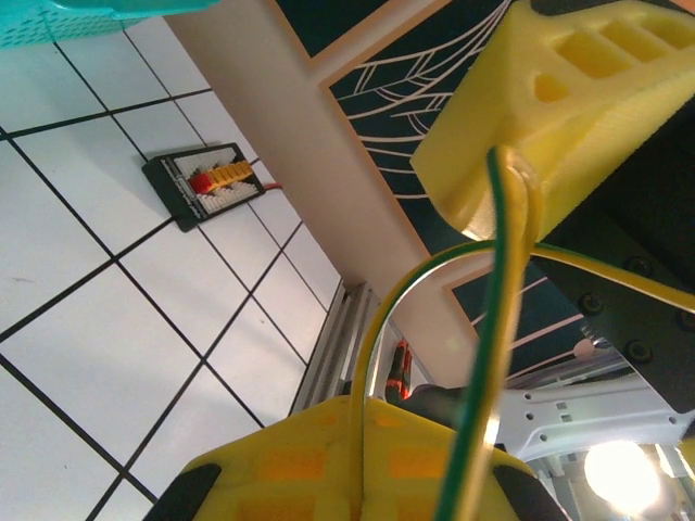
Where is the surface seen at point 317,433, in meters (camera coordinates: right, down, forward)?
(-0.005, 0.029, 0.074)

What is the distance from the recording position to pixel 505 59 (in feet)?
0.21

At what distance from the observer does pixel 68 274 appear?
0.888 feet

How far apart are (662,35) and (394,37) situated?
515 millimetres

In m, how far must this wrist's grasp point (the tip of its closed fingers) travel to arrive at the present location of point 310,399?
0.35

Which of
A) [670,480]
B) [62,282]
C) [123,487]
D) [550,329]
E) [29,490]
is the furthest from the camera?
[550,329]

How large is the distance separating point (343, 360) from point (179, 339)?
0.24 meters

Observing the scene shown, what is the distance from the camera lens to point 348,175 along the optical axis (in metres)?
0.62

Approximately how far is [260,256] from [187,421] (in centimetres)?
20.3

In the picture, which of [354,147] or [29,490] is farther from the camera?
[354,147]

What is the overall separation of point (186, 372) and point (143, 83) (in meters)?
0.29

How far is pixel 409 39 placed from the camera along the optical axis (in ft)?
1.74

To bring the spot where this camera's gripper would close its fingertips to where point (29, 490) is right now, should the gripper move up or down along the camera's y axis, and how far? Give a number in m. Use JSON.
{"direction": "down", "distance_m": 0.077}

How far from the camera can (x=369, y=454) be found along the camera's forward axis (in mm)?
67

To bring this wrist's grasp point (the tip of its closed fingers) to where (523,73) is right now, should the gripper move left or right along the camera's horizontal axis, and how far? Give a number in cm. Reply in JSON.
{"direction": "right", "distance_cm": 2.4}

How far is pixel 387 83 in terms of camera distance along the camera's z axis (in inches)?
21.97

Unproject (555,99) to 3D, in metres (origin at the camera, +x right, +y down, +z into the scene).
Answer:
(0.030, -0.023, 0.061)

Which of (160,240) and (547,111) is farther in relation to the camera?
(160,240)

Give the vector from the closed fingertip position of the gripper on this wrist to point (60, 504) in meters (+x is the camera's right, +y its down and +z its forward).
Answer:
(-0.146, 0.088, 0.122)

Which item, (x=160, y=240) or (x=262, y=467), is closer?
(x=262, y=467)

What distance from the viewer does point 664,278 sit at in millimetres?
105

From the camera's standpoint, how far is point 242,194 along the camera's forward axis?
45.6 centimetres

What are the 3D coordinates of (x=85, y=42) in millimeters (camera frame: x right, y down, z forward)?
(-227, -192, 371)

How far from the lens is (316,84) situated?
0.57m

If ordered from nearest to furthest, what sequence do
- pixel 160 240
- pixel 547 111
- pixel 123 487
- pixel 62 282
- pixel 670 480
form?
pixel 547 111 < pixel 123 487 < pixel 62 282 < pixel 160 240 < pixel 670 480

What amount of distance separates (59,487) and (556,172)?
0.27 metres

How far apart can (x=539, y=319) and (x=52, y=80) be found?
26.36 inches
